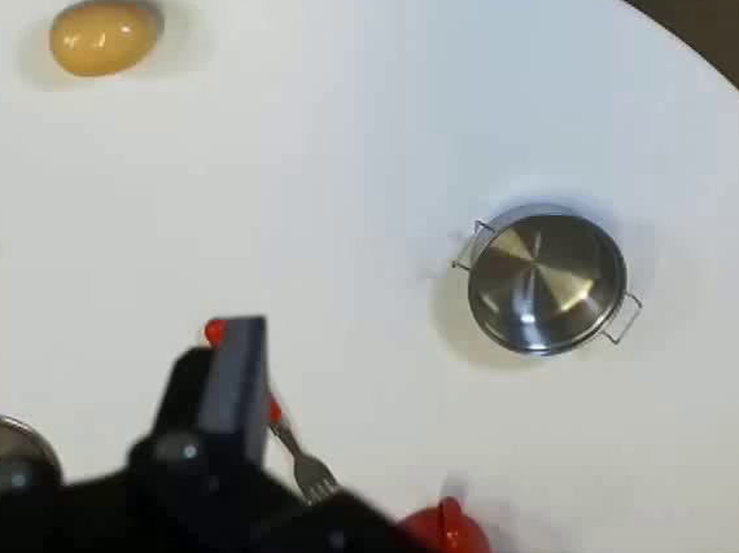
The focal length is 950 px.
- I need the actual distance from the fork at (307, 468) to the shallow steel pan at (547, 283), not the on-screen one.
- 223 mm
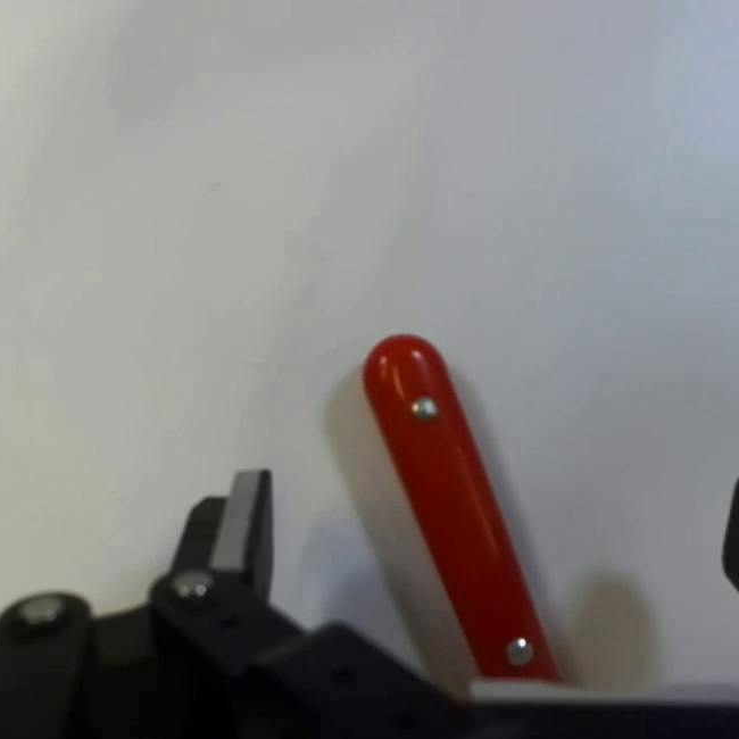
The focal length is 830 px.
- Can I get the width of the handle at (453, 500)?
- 16 mm
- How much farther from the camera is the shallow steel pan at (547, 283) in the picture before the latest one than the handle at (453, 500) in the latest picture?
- 446 mm
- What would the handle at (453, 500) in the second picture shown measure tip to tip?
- 73 mm
